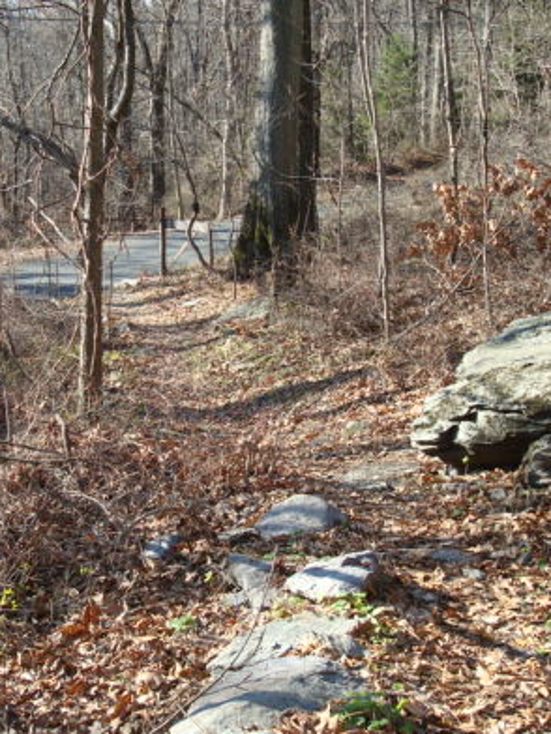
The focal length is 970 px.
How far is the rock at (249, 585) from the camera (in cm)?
521.5
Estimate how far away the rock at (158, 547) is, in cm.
574.6
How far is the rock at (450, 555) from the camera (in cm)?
527.1
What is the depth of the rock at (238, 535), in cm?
583.6
